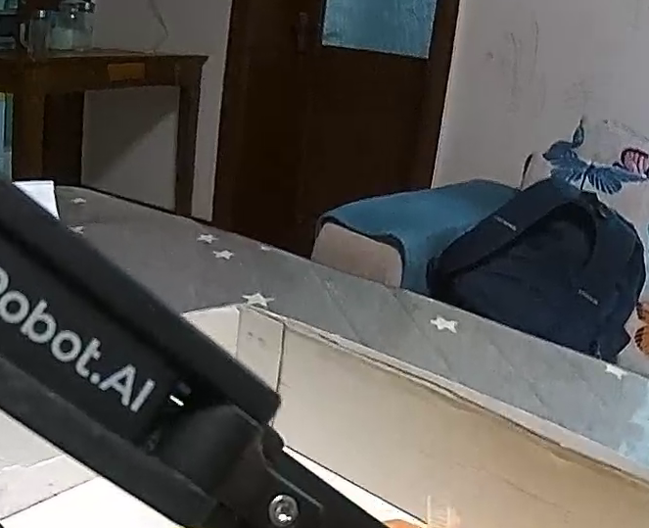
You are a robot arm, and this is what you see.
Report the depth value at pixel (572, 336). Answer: It's about 1290 mm away.
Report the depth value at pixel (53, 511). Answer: It's about 292 mm away.
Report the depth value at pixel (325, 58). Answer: It's about 2563 mm away.
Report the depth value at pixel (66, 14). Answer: It's about 2629 mm away.
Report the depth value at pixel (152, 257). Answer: It's about 645 mm away.
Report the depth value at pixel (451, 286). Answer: It's about 1393 mm away.
